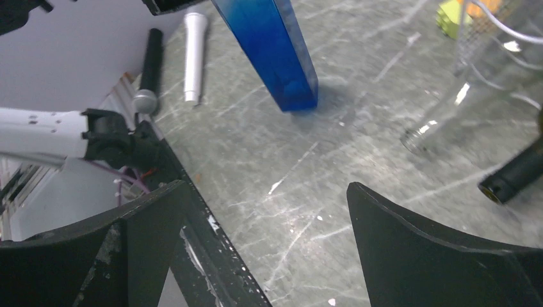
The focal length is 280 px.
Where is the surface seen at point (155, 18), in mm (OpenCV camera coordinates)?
(-302, -333, 687)

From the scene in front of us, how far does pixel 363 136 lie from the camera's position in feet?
1.30

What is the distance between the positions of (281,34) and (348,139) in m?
0.18

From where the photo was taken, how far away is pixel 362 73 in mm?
428

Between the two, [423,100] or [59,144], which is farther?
[59,144]

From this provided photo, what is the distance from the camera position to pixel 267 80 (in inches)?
14.02

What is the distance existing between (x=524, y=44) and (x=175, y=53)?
25.08 inches

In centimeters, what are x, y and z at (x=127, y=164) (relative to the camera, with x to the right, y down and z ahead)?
(-27.7, 2.2, 51.2)

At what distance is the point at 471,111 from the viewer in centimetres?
30.6

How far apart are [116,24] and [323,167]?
1.964 feet

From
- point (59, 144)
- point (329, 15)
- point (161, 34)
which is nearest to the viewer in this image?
point (59, 144)

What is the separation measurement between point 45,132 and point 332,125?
434 mm

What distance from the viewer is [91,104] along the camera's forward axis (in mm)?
729

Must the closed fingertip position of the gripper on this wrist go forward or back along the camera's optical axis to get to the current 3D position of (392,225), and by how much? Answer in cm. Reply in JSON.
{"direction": "back", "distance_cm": 5.7}

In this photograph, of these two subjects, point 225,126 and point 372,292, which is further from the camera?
point 225,126

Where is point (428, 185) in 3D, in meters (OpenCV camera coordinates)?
(0.188, 0.041, 0.343)

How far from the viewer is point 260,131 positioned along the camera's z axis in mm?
483

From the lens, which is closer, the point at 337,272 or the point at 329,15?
the point at 337,272

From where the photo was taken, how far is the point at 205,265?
45.1 cm

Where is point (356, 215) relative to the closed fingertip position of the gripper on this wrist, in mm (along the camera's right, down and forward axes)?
(44, 12, -16)

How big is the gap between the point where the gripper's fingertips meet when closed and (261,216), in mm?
297

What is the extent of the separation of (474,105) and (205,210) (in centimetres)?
41.8

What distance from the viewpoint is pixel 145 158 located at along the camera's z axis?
53.4 cm

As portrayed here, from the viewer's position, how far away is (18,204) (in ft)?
2.61

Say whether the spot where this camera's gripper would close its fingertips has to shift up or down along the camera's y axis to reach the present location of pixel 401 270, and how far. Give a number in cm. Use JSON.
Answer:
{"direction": "down", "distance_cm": 1.8}

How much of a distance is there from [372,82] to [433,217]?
8.10 inches

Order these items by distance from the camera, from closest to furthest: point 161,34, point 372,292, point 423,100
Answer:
point 372,292
point 423,100
point 161,34
